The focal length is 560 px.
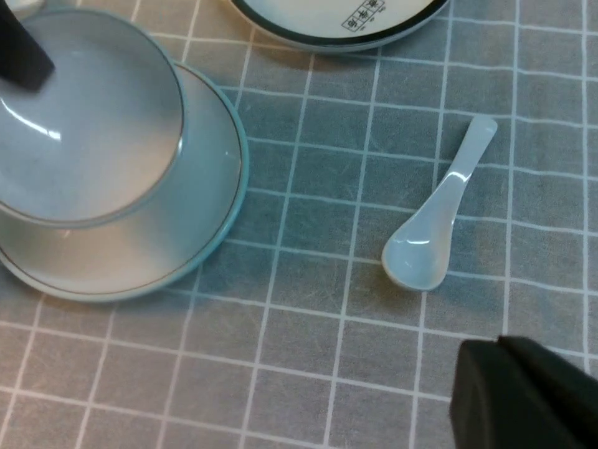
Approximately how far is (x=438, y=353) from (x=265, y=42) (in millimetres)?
258

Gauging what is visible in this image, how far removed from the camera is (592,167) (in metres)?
0.383

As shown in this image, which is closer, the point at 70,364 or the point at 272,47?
the point at 70,364

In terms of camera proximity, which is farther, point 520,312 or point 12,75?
point 520,312

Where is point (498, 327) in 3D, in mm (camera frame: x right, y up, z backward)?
(122, -63, -348)

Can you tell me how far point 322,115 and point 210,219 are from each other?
113 millimetres

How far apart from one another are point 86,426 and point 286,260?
15.9 centimetres

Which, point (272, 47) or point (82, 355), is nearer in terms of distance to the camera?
point (82, 355)

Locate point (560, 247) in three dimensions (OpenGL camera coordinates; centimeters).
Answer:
(16.7, -1.5, -36.5)

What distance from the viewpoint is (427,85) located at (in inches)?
16.21

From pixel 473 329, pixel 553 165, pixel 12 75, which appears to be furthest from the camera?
pixel 553 165

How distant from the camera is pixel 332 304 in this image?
35.9cm

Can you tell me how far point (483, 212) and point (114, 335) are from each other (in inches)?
9.91

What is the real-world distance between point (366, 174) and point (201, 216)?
11.6 centimetres

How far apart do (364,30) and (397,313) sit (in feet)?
0.683

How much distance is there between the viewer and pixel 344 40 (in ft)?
1.320

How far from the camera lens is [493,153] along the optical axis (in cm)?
38.9

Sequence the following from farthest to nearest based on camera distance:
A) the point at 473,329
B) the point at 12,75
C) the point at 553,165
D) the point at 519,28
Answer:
the point at 519,28, the point at 553,165, the point at 473,329, the point at 12,75

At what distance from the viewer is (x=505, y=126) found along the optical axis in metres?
0.396

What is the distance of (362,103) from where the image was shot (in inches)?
16.09

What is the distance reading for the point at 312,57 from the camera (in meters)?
0.425

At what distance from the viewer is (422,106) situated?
15.97 inches

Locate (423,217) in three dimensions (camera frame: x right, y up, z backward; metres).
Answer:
(0.080, 0.005, -0.364)
